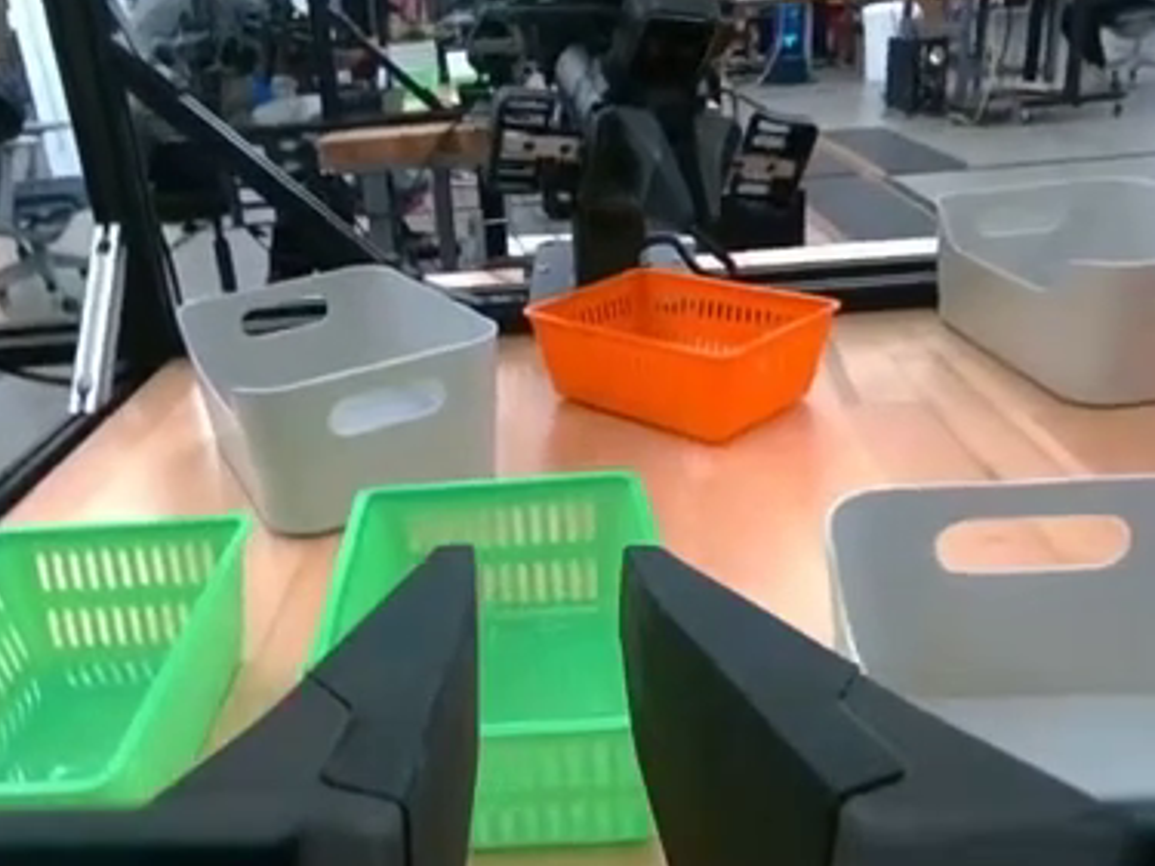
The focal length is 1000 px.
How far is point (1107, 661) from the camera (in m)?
0.33
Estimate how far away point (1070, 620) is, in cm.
32.9
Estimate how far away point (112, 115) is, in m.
0.71
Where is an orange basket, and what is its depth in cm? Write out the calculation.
Pixel: (682, 352)
Opposite edges: (534, 328), (810, 378)
Apparent span = √((810 - 534)² + (378 - 328)²) = 280 px
Real span ≈ 16.4 cm
Distance from the camera = focal length × real span / apparent span = 1000 × 16.4 / 280 = 58.6 cm
